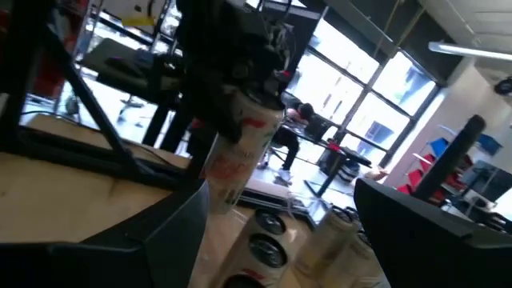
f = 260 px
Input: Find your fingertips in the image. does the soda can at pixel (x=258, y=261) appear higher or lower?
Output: lower
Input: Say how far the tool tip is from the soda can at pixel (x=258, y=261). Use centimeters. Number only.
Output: 21.5
